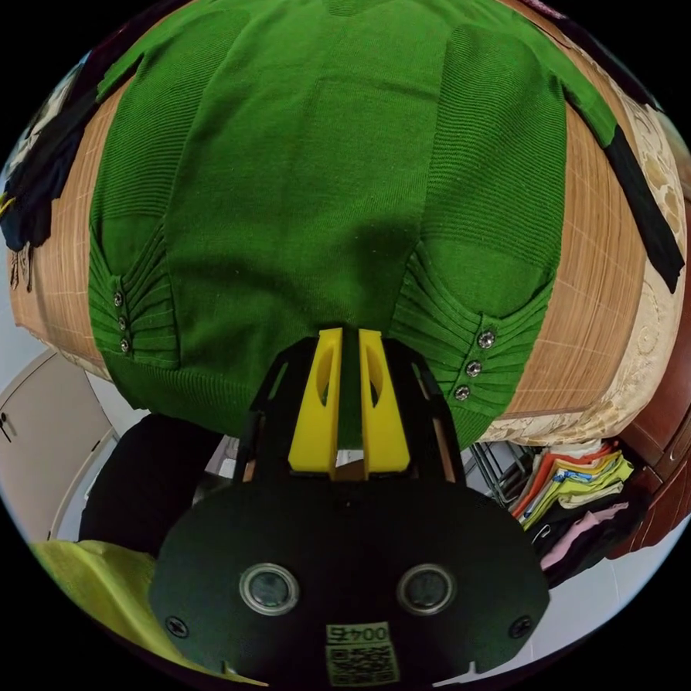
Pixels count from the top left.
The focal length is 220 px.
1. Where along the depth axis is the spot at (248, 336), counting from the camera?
It's 19.5 cm away.
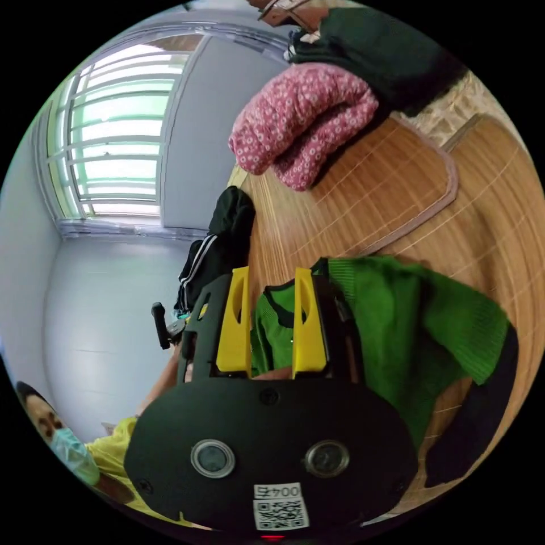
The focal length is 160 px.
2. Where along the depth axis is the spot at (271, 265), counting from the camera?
It's 51.2 cm away.
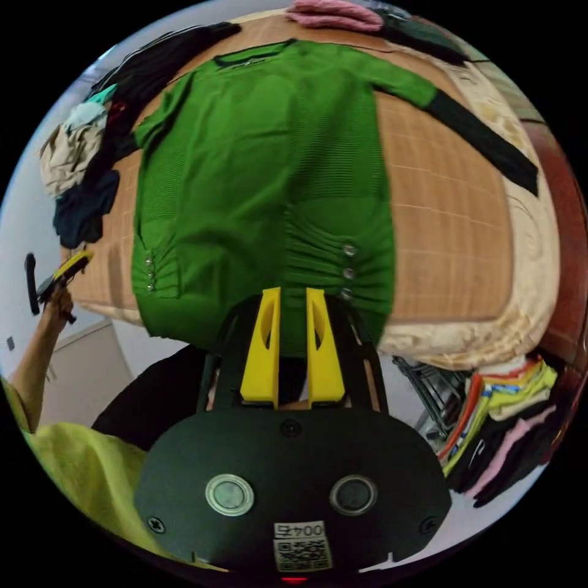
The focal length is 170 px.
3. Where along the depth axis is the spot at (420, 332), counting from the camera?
It's 28.3 cm away.
